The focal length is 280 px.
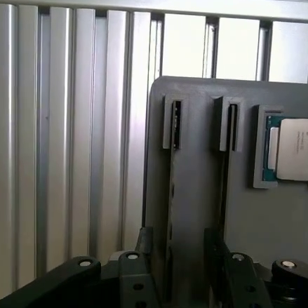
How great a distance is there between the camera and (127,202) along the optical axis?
0.208 metres

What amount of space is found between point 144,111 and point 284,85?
4.04 inches

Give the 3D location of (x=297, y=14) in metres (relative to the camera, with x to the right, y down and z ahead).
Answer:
(0.106, -0.103, 0.202)

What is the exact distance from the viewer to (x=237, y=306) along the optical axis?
7.4cm

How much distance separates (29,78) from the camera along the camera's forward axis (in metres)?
0.200

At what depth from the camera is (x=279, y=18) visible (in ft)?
0.661

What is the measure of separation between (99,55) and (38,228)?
0.449 feet

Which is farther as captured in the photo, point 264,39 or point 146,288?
point 264,39

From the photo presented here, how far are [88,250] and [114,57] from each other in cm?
14.6

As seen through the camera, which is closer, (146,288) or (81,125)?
(146,288)

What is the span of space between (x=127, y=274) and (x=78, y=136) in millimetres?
132

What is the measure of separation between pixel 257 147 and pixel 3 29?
19.7cm

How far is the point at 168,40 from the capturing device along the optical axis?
20.0cm

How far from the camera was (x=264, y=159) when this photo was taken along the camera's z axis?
0.190m

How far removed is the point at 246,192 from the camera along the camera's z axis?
20.2 cm

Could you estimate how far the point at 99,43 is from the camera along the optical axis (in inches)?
7.96

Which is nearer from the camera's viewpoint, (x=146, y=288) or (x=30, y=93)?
(x=146, y=288)

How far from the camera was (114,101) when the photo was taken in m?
0.203

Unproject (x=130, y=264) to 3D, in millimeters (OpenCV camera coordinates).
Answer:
(-8, 41, 100)

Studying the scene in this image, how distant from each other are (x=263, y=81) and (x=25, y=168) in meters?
0.185

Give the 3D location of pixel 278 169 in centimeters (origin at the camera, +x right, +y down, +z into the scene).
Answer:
(8.6, 1.1, 18.8)
